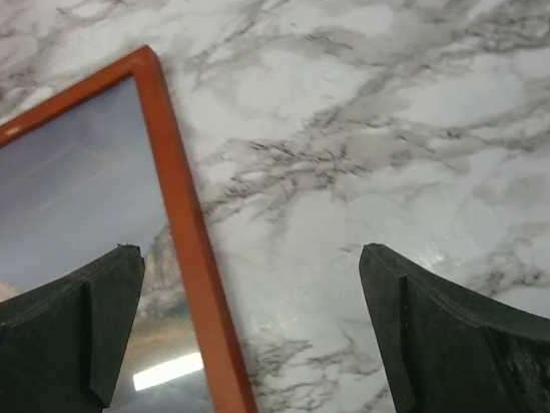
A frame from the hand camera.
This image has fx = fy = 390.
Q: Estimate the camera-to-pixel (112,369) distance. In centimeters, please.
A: 11.8
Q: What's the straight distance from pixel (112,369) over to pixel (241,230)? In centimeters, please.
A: 17.7
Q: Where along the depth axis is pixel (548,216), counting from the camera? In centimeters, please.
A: 23.5
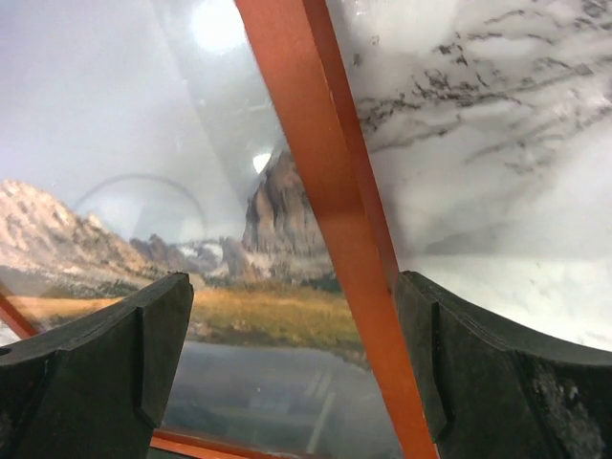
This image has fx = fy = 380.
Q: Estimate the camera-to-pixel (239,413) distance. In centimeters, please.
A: 28.3
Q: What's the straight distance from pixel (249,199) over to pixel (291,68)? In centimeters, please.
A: 6.6
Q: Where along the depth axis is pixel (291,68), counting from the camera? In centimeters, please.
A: 11.8
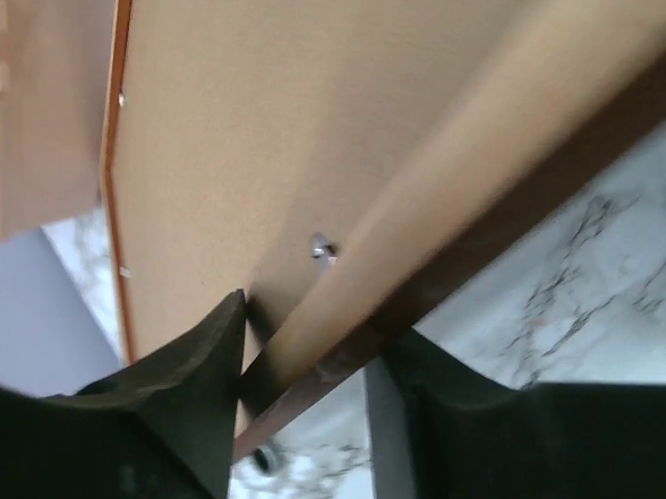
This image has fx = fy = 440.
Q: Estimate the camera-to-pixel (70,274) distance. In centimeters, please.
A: 63.4
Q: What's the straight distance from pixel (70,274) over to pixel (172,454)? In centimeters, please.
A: 67.3
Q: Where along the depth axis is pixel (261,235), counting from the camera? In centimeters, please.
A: 15.4
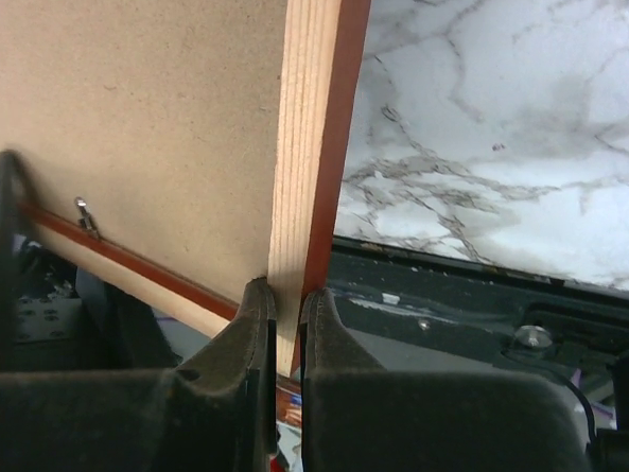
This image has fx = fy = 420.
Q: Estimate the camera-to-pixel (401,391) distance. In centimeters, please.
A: 3.3
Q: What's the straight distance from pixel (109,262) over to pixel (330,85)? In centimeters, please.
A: 13.7
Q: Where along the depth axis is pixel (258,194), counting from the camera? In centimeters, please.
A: 13.2
